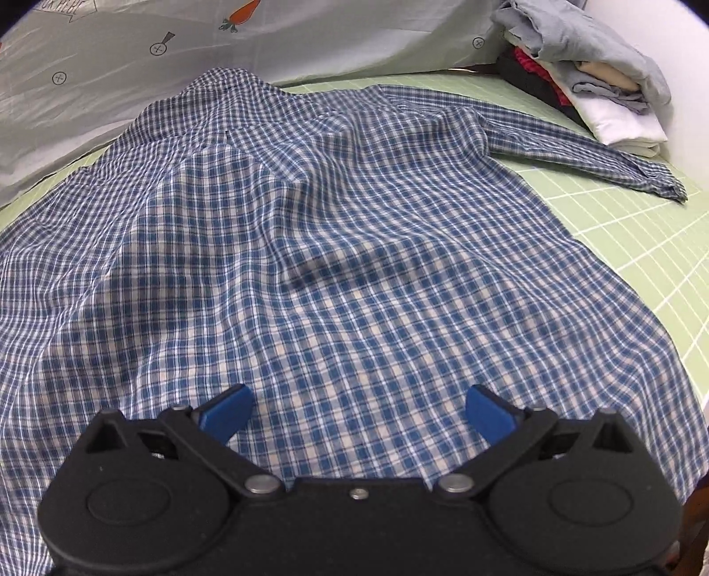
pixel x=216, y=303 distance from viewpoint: 18 cm
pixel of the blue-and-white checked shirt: x=310, y=248
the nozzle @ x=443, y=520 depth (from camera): not in frame
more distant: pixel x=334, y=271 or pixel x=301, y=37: pixel x=301, y=37
